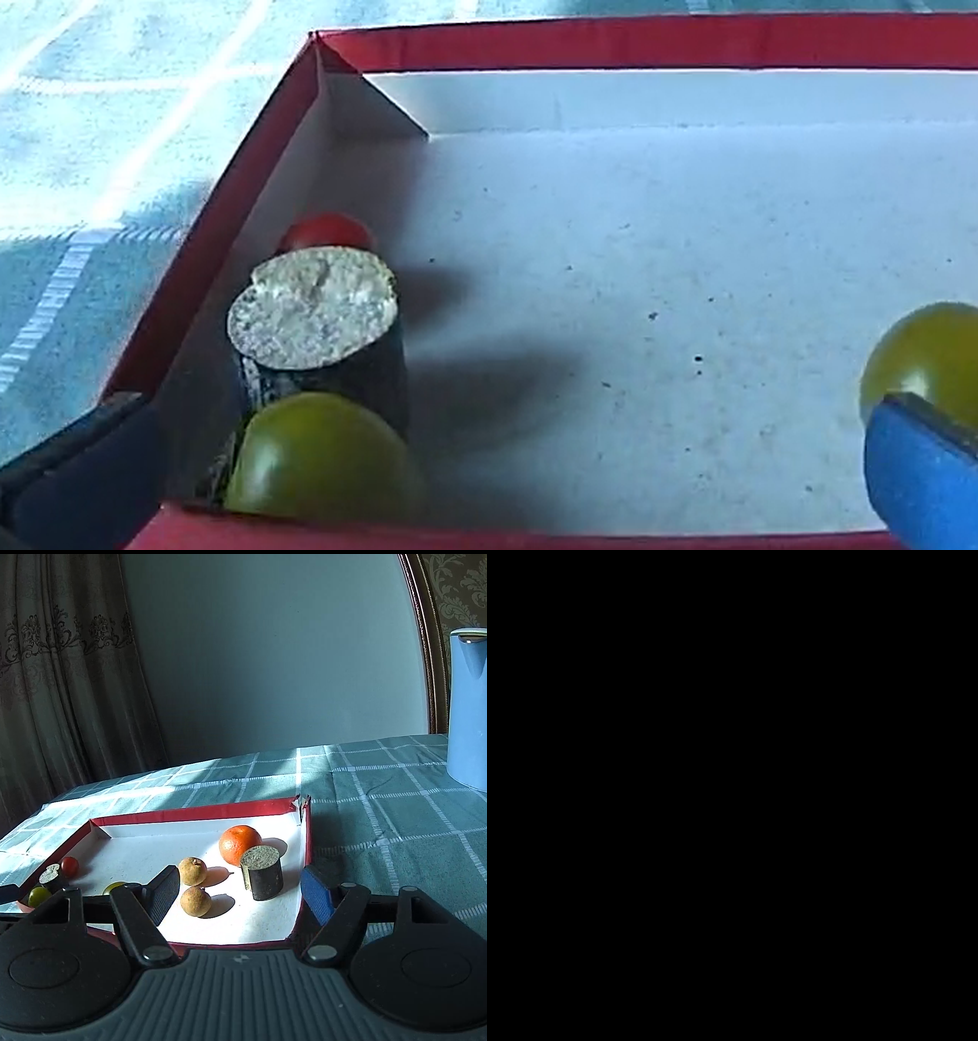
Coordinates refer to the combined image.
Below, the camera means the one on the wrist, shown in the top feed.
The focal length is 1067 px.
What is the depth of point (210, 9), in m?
0.44
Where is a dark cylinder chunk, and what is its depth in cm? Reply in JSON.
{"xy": [319, 335], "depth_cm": 19.6}
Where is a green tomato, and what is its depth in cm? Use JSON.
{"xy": [319, 457], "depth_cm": 16.6}
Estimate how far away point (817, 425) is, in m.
0.21
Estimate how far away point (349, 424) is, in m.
0.17
